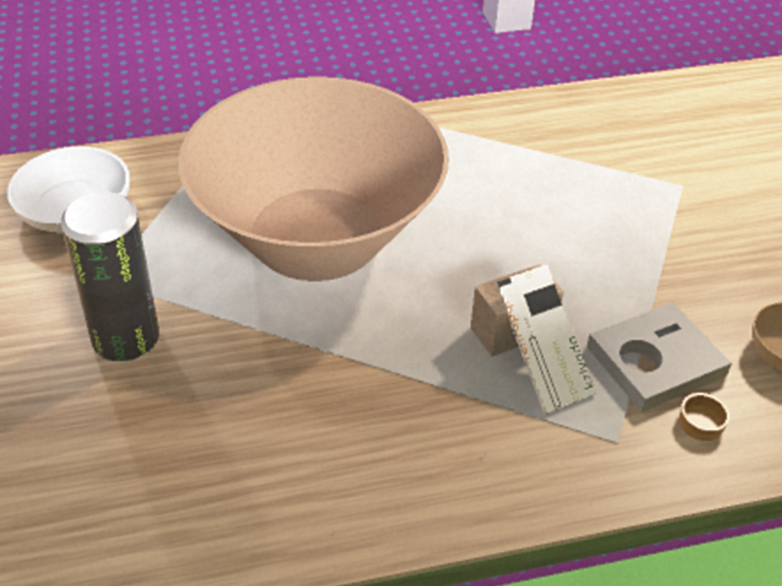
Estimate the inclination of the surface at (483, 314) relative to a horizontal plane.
Roughly 89 deg.
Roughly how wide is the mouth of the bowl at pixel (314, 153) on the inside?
Roughly 21 centimeters.
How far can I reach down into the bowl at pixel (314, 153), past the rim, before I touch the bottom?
Roughly 9 centimeters.
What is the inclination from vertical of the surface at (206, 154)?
Roughly 30 deg.
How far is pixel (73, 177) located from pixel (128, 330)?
Roughly 23 centimeters.
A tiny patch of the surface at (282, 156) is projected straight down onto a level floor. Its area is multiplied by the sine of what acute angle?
Roughly 30 deg.
